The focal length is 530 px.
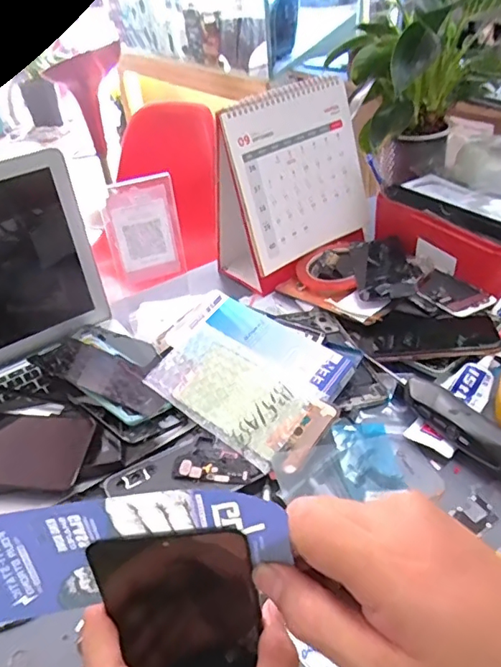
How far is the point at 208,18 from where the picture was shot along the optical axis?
236.0 cm

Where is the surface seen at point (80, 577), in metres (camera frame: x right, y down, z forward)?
(-0.082, 0.117, 0.254)

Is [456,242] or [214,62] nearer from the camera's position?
[456,242]

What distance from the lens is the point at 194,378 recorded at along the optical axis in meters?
0.52

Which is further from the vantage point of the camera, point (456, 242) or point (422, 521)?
point (456, 242)

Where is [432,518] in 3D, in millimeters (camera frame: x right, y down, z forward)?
(80, 82, 234)

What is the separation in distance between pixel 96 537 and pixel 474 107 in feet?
4.59

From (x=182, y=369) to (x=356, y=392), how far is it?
6.90 inches

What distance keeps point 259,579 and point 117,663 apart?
7.9 centimetres

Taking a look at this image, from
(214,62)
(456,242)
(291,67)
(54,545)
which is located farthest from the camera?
(214,62)

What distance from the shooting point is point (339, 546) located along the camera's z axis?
0.733 ft

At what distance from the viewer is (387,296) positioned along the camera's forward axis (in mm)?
617

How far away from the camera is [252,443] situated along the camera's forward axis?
468 millimetres

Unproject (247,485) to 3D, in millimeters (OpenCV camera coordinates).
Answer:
(-2, 129, 450)

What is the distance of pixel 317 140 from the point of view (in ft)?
2.29

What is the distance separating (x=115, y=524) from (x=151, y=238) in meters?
0.41

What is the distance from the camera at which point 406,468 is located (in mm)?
459

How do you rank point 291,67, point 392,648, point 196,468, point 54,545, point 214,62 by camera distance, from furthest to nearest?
1. point 214,62
2. point 291,67
3. point 196,468
4. point 54,545
5. point 392,648

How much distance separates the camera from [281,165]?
2.191ft

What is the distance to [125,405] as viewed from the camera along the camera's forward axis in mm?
504

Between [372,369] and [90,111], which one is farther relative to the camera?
[90,111]

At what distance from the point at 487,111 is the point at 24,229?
1.10 meters

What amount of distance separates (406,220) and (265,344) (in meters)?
0.29
